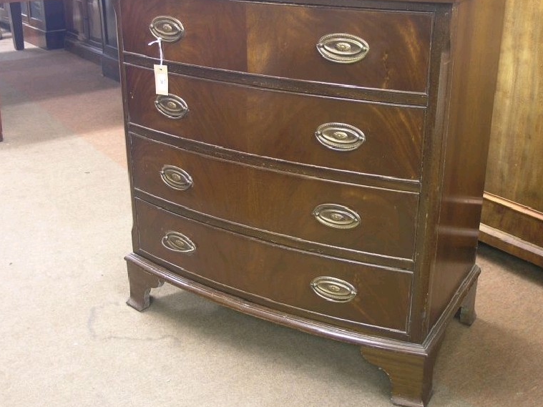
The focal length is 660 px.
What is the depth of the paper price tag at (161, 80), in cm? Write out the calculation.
Endpoints: (160, 64), (162, 95)
Physical span ~ 7.5 cm
Span in the image = sqrt((162 - 160)**2 + (95 - 64)**2) = 31 px
Distance = focal length * physical span / span in the image = 660 * 7.5 / 31 = 159.7 cm
